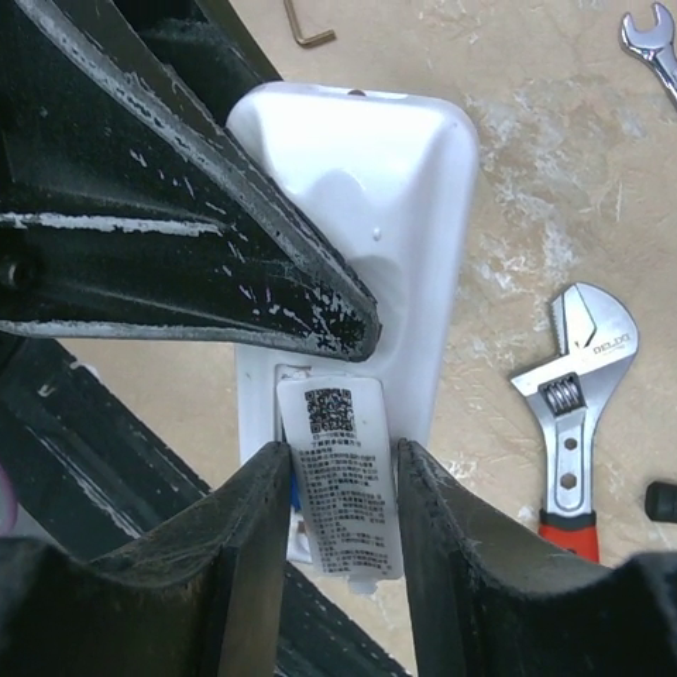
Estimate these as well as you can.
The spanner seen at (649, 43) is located 0.27m from the end effector's fingertips.
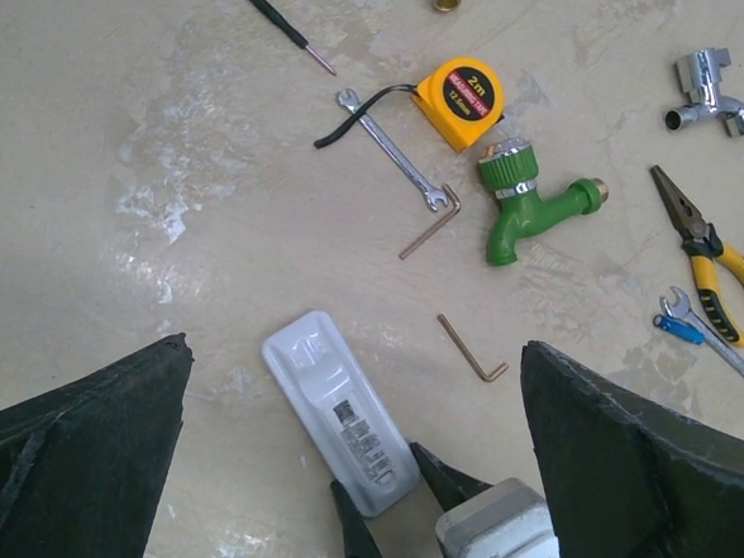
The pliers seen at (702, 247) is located 0.39m from the end effector's fingertips.
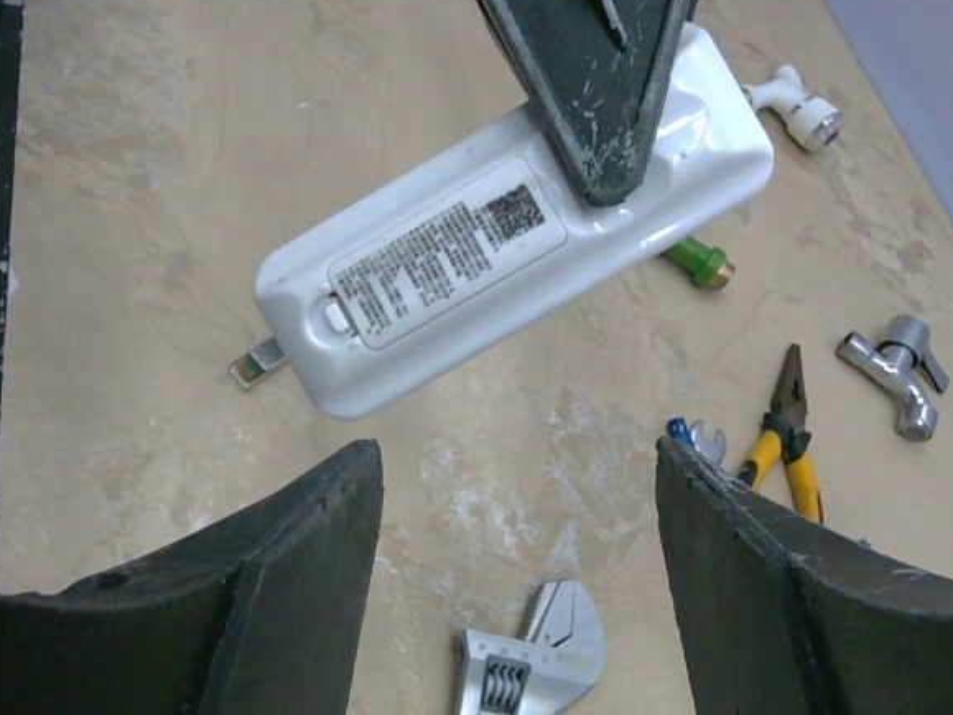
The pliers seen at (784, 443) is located 0.32m from the end effector's fingertips.
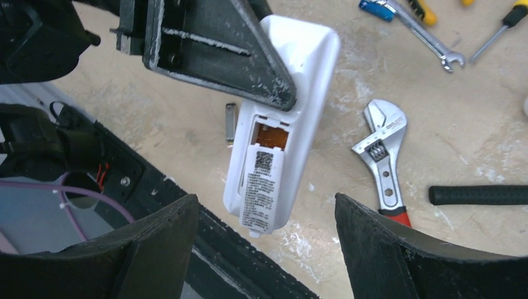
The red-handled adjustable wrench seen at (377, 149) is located 0.20m from the end effector's fingertips.
